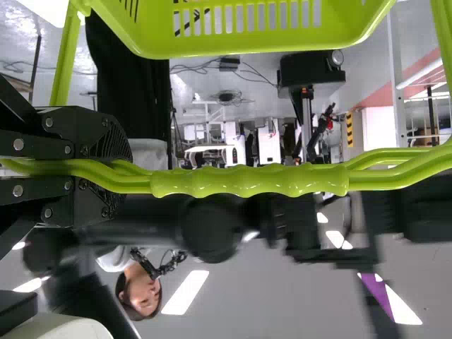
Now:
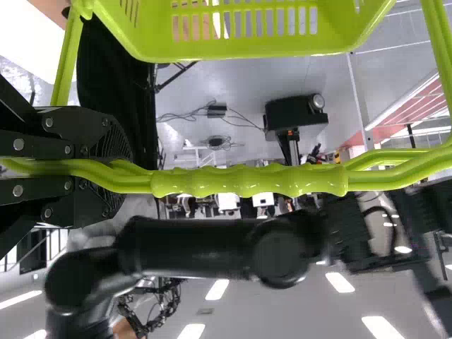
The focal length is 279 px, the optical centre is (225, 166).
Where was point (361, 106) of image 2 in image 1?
[395, 63]
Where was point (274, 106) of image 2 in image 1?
[289, 61]
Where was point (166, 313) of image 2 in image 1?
[177, 259]
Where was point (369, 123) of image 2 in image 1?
[402, 81]
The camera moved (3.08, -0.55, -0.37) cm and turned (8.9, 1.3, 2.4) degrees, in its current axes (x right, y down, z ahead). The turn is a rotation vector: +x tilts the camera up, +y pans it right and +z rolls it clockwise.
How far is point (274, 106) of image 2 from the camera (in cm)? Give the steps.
Match in image 1: (289, 61)
Lens distortion: small
Corrected for the turn = (289, 61) rotated by (-8.9, -1.3, -2.4) degrees = (276, 106)
Parallax in x = 276 - 274 = 2 px, too small to triangulate
Estimated depth ≈ 275.1 cm
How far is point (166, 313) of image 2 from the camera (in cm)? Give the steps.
Match in image 1: (177, 259)
Lens distortion: small
Corrected for the turn = (177, 259) rotated by (-8.9, -1.3, -2.4) degrees = (172, 313)
Parallax in x = 172 - 166 = 6 px, too small to triangulate
Estimated depth ≈ 118.9 cm
